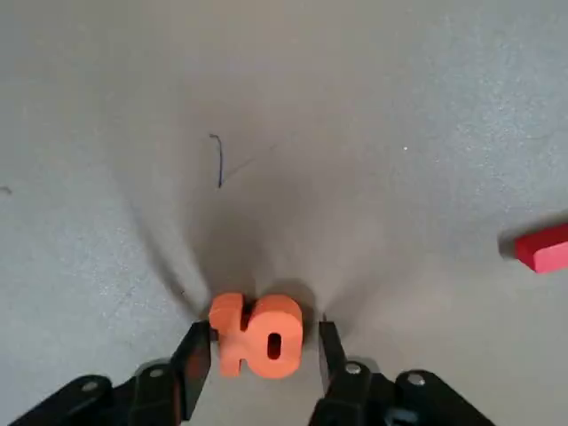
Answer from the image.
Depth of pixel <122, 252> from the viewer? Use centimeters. 14.4 centimeters
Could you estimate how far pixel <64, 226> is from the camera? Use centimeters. 14.0 centimeters
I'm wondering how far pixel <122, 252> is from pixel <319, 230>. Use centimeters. 8.3 centimeters
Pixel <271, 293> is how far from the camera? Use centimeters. 15.1 centimeters
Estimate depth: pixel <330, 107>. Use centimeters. 12.4 centimeters
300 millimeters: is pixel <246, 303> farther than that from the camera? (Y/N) N
